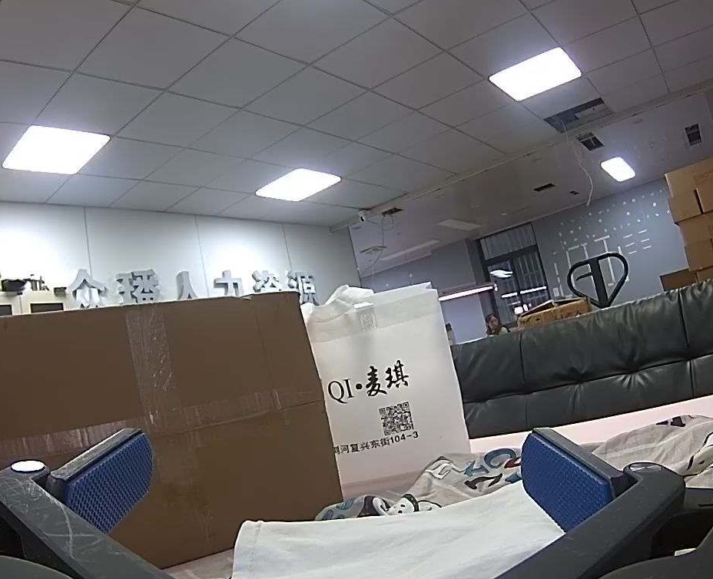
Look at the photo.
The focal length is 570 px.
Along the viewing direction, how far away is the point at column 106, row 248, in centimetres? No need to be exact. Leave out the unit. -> 426
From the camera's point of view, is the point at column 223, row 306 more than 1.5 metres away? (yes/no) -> no
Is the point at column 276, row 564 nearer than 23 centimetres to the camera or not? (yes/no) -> no
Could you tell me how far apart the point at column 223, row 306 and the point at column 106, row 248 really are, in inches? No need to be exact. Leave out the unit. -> 161
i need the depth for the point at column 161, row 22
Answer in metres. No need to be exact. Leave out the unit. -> 2.36
